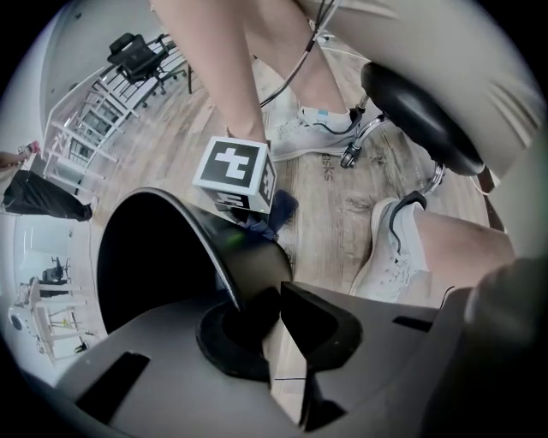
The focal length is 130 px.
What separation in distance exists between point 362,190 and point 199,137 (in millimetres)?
623

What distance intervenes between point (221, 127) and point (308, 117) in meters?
0.380

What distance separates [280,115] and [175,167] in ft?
1.510

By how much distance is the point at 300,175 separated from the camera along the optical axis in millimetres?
332

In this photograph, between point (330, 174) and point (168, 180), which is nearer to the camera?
point (330, 174)

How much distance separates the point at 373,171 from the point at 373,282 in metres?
0.293

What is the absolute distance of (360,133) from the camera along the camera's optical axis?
23.2 centimetres

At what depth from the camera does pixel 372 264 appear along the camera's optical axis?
21.6cm

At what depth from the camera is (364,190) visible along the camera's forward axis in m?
0.297

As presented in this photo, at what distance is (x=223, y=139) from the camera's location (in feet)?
0.417

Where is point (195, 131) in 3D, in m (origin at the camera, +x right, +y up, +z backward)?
(-0.356, 0.394, -0.461)

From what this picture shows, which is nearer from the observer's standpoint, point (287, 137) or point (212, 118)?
point (287, 137)

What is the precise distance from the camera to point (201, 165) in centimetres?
12.0

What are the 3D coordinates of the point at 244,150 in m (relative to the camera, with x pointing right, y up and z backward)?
(-0.033, 0.075, -0.129)

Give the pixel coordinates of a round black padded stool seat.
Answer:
(419, 115)

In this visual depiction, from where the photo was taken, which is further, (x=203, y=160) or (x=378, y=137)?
(x=378, y=137)

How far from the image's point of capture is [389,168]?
11.64 inches

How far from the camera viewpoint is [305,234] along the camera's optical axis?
298mm
